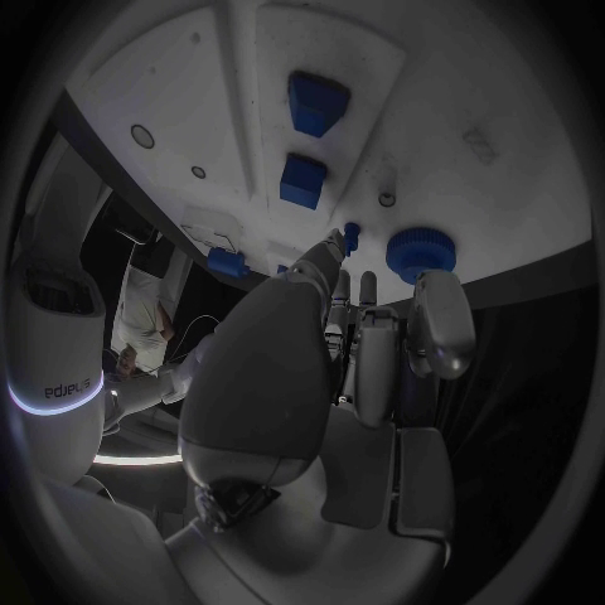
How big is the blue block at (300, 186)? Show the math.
True size ≈ 1.9 cm
Opposite edges: (295, 203), (308, 160)
Apparent size = sqrt((308 - 295)^2 + (203 - 160)^2) = 45 px
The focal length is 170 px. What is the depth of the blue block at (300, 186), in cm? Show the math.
Depth = focal length * true size / apparent size = 170 * 1.9 / 45 = 7.2 cm
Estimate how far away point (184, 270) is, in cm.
139.0
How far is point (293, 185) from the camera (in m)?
0.07
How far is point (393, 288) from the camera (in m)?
0.20
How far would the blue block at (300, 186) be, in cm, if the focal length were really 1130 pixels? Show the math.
Depth = focal length * true size / apparent size = 1130 * 1.9 / 45 = 47.7 cm
